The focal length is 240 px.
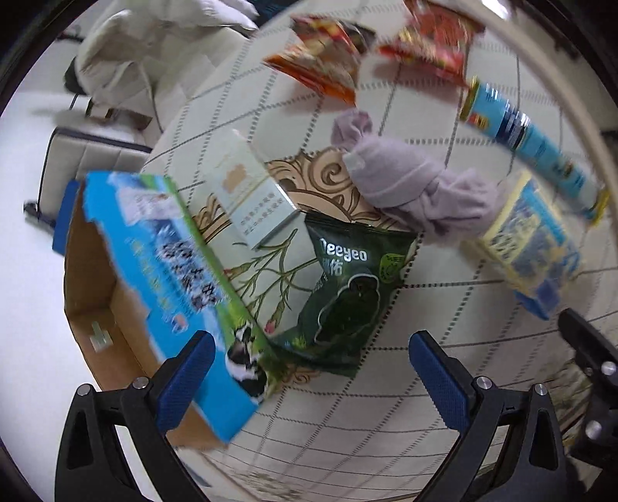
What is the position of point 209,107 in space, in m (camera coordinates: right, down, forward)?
(-0.114, -0.176, 0.208)

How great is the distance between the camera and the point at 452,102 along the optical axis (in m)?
0.135

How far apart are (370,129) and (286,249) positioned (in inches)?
4.93

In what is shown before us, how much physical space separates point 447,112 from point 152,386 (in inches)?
9.94

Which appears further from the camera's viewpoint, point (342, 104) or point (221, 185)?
point (221, 185)

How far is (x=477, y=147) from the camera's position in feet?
0.451

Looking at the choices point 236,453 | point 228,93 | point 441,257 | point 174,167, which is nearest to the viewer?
point 441,257

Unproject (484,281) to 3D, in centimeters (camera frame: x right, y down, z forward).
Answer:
(14.2, 1.6, 15.4)

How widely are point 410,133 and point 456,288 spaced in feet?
0.426

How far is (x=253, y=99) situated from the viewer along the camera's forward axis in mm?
190

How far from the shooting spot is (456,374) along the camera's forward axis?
0.234 feet

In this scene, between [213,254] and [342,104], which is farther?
[213,254]

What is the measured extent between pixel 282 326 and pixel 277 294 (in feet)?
0.107

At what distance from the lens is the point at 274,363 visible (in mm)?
217

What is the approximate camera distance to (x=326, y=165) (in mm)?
182

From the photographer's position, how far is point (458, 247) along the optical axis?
0.159m

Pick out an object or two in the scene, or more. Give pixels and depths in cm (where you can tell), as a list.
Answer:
- green snack pouch (344, 294)
- tiled table (406, 390): 19.2 cm
- open cardboard box (162, 267)

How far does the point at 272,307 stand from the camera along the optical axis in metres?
0.221
